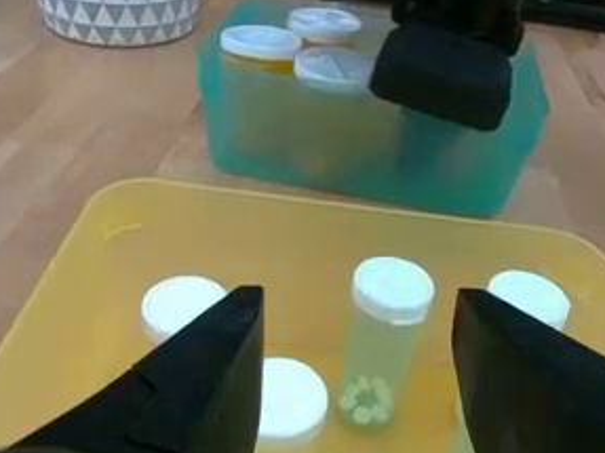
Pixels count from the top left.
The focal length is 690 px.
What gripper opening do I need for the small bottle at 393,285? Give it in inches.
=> approximately 0.9 inches
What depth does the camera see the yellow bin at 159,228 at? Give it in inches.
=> approximately 10.4 inches
